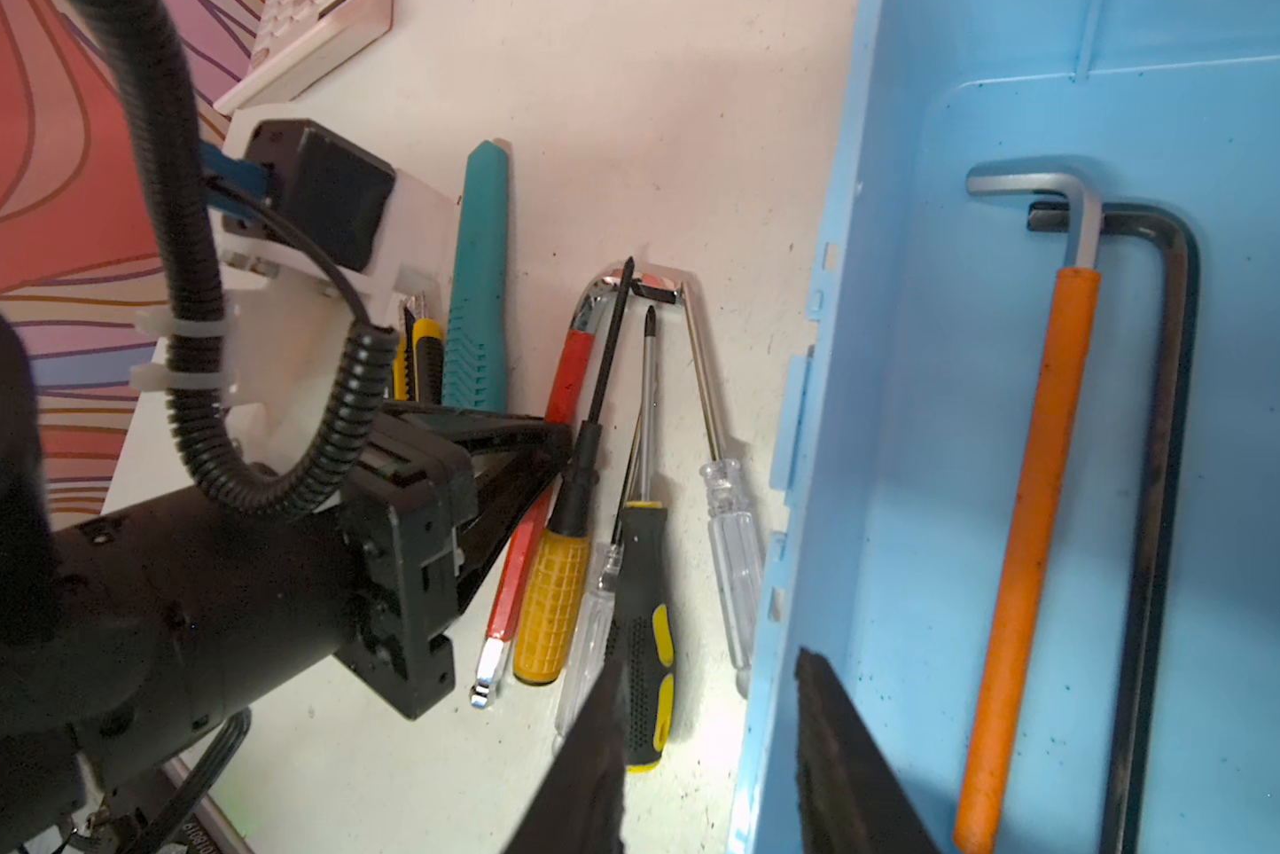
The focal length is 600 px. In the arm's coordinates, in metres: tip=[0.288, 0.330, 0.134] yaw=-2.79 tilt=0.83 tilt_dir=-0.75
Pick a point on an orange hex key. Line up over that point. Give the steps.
Orange hex key: pixel (1028, 538)
Spot straight below the gripper: (817, 621)
Error right in the image ≈ 0.051 m
Error up in the image ≈ 0.018 m
Image right, in the arm's axes = (cos(yaw), sin(yaw)) = (cos(-2.79), sin(-2.79)) = (-0.939, -0.344)
Image up, in the arm's axes = (-sin(yaw), cos(yaw)) = (0.344, -0.939)
Move = error right × image right + error up × image up = 0.051 × (-0.939, -0.344) + 0.018 × (0.344, -0.939) = (-0.042, -0.034) m
New position = tip + move = (0.288, 0.330) + (-0.042, -0.034) = (0.246, 0.296) m
Distance to move = √((-0.042)² + (-0.034)²) = 0.054 m
Already lined up (within 0.02 m)? 0.054 ≥ 0.02, so no
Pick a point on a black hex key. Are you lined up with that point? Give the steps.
Black hex key: pixel (1161, 556)
Spot straight below the gripper: (817, 621)
Error right in the image ≈ 0.083 m
Error up in the image ≈ 0.014 m
Image right, in the arm's axes = (cos(yaw), sin(yaw)) = (cos(-2.79), sin(-2.79)) = (-0.939, -0.344)
Image up, in the arm's axes = (-sin(yaw), cos(yaw)) = (0.344, -0.939)
Move = error right × image right + error up × image up = 0.083 × (-0.939, -0.344) + 0.014 × (0.344, -0.939) = (-0.073, -0.042) m
New position = tip + move = (0.288, 0.330) + (-0.073, -0.042) = (0.215, 0.288) m
Distance to move = √((-0.073)² + (-0.042)²) = 0.084 m
Lined up (within 0.02 m)? 0.084 ≥ 0.02, so no
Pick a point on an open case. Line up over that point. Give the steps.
Open case: pixel (876, 50)
Spot straight below the gripper: (817, 621)
Error right in the image ≈ 0.029 m
Error up in the image ≈ 0.135 m
Image right, in the arm's axes = (cos(yaw), sin(yaw)) = (cos(-2.79), sin(-2.79)) = (-0.939, -0.344)
Image up, in the arm's axes = (-sin(yaw), cos(yaw)) = (0.344, -0.939)
Move = error right × image right + error up × image up = 0.029 × (-0.939, -0.344) + 0.135 × (0.344, -0.939) = (0.019, -0.137) m
New position = tip + move = (0.288, 0.330) + (0.019, -0.137) = (0.307, 0.193) m
Distance to move = √(0.019² + (-0.137)²) = 0.138 m
Already lined up (within 0.02 m)? 0.138 ≥ 0.02, so no
